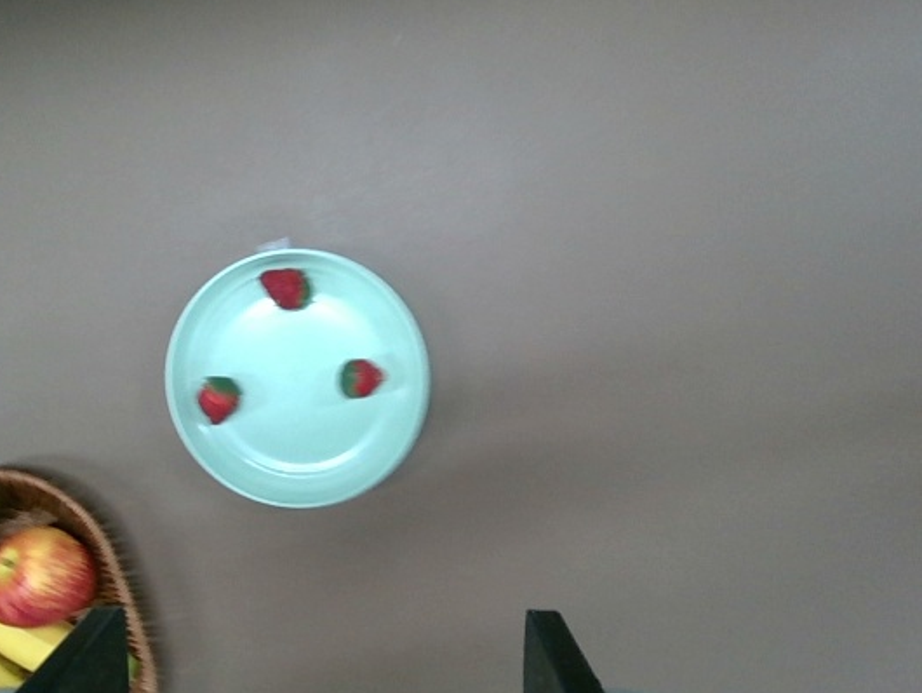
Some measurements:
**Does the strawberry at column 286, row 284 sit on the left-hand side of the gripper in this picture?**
yep

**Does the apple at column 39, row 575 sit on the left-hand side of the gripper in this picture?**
yep

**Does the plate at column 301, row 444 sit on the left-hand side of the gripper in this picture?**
yep

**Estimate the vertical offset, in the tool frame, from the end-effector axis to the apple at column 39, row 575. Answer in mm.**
116 mm down

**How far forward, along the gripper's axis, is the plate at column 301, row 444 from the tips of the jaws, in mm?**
about 372 mm

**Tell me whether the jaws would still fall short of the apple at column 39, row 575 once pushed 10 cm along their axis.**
yep

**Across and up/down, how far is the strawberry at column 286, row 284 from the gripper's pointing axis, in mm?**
53 mm left, then 95 mm up

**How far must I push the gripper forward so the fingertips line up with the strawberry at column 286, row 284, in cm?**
about 34.6 cm

